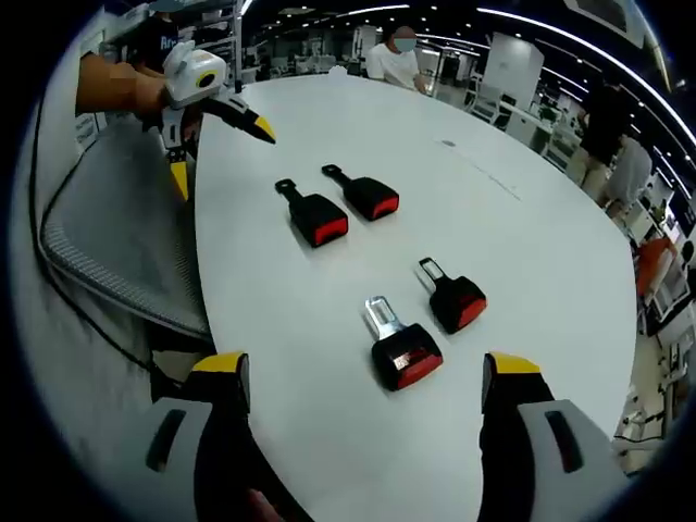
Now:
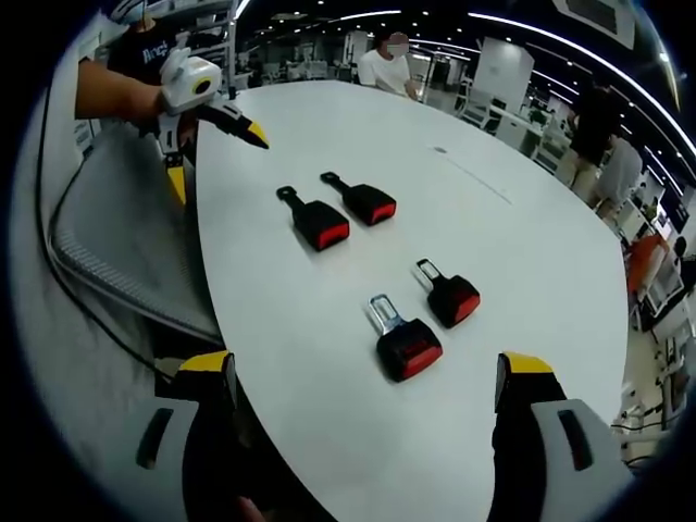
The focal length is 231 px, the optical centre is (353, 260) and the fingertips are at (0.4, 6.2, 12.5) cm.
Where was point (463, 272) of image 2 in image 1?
[468, 273]
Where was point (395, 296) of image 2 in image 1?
[394, 298]
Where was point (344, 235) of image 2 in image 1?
[342, 230]
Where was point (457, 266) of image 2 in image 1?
[461, 266]
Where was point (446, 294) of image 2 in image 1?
[450, 296]
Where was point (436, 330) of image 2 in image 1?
[437, 336]
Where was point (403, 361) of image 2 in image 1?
[399, 369]
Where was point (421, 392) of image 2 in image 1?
[419, 401]
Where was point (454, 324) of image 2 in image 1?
[456, 330]
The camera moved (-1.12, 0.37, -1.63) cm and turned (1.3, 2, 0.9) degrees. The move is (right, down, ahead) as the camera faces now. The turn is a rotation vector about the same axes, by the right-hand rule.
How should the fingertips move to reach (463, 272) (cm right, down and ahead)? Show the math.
Same point in image 1: (468, 273)
Lens distortion: small
Without the rotation = (468, 273) rotated by (-1.3, -2, -0.9) degrees = (458, 276)
Disparity in x = 458 - 463 = -5 px, too small to triangulate
Depth: about 30.3 cm
Right of the camera: about 15.7 cm
Down from the camera: about 1.8 cm
From the fingertips = (right, down, depth) - fingertips = (15.7, 1.8, 30.3) - (0.4, 6.2, 12.5) = (15.3, -4.4, 17.8) cm
Between the fingers? no
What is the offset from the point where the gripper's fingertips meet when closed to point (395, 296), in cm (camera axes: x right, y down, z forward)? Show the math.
Same point in image 1: (394, 298)
Lens distortion: small
Without the rotation = (394, 298) rotated by (-1.3, -2, -0.9) degrees = (387, 303)
Disparity in x = 387 - 395 = -8 px, too small to triangulate
Depth: about 26.3 cm
Right of the camera = (x - centre x) * depth / focal length = (395 - 353) * 26.3 / 231 = 4.8 cm
Down from the camera = (y - centre y) * depth / focal length = (296 - 260) * 26.3 / 231 = 4.1 cm
From the fingertips = (right, down, depth) - fingertips = (4.8, 4.1, 26.3) - (0.4, 6.2, 12.5) = (4.4, -2.1, 13.8) cm
Between the fingers? no
